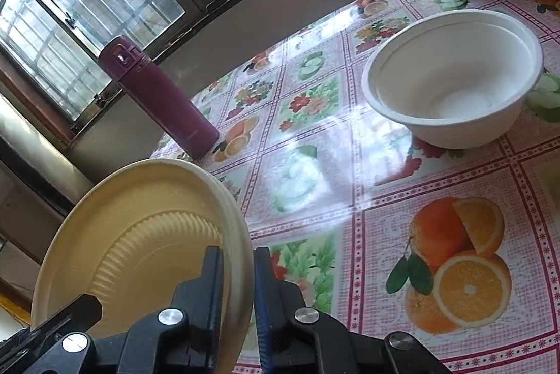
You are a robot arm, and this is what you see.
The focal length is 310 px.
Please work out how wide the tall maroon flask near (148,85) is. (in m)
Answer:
0.059 m
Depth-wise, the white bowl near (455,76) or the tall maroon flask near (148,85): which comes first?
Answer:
the white bowl
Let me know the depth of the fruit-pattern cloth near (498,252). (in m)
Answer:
0.124 m
